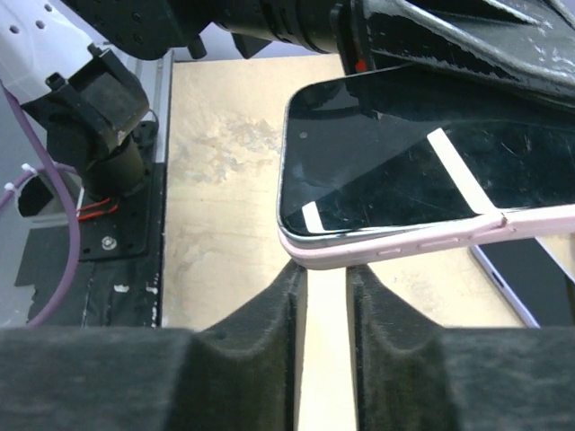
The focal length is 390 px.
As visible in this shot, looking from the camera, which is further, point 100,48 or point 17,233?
point 17,233

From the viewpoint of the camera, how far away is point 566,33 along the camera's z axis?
11.2 cm

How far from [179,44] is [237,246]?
23.3 cm

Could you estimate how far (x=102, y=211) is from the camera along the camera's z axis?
0.43m

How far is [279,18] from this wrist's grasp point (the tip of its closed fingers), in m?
0.12

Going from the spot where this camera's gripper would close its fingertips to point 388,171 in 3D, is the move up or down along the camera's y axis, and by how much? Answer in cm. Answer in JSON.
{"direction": "up", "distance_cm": 3.1}

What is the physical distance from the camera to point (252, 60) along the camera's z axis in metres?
0.62

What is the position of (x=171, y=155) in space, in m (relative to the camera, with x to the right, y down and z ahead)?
(-0.142, -0.074, 0.501)

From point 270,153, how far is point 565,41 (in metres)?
0.41

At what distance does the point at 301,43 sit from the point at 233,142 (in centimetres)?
32.5

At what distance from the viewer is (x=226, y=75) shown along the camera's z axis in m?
0.60

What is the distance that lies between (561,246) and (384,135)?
1.311ft

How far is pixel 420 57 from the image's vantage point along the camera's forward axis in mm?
130

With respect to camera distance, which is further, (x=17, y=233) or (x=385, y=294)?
(x=17, y=233)

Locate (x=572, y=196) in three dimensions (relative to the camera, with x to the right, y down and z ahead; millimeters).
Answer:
(75, -5, 95)

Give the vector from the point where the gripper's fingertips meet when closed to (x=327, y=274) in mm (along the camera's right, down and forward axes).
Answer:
(26, 42, 248)

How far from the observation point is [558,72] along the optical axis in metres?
0.10

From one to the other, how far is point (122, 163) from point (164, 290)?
13.4cm

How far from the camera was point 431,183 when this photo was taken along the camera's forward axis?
111 mm

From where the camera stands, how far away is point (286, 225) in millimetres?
120

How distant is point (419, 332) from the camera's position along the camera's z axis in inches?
2.78

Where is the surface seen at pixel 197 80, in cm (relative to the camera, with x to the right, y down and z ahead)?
(-13.1, -19.9, 59.4)

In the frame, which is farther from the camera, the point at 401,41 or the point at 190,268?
the point at 190,268

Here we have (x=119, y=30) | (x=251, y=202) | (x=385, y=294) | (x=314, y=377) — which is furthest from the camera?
(x=251, y=202)

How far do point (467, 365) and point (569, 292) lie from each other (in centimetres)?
43.2

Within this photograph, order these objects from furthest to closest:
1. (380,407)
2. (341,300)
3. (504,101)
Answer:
(341,300) > (504,101) > (380,407)

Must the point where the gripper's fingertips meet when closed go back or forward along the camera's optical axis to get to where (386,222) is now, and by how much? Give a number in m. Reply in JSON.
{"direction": "back", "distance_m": 0.039}
